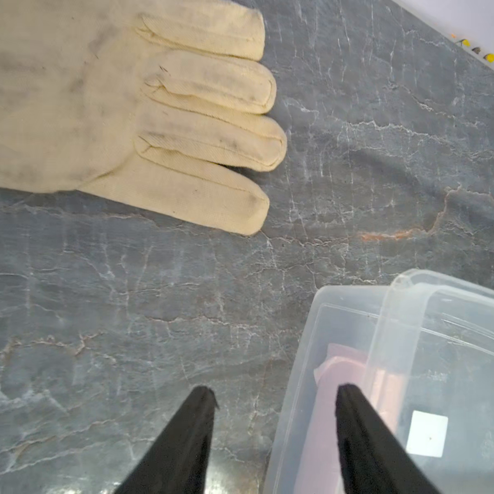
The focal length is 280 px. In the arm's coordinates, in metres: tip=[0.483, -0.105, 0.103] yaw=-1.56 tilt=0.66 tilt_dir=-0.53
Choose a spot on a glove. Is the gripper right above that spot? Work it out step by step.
Glove: at (85, 107)
Going straight down, the gripper lands at: (219, 341)
Gap right in the picture ~ -0.074 m
Gap up in the picture ~ 0.122 m
Picture right, in the arm's axes = (cos(yaw), sin(yaw)) = (cos(-1.56), sin(-1.56)) = (0.011, -1.000)
Picture up, in the arm's axes = (-sin(yaw), cos(yaw)) = (1.000, 0.011)
Move = gap right * picture right + gap up * picture up = -0.074 * (0.011, -1.000) + 0.122 * (1.000, 0.011) = (0.121, 0.075) m
Goal = tip + move = (0.483, -0.105) + (0.121, 0.075) = (0.604, -0.030) m
Distance to move = sqrt(0.121**2 + 0.075**2) = 0.142 m
Lined up (within 0.02 m)? 0.142 >= 0.02, so no
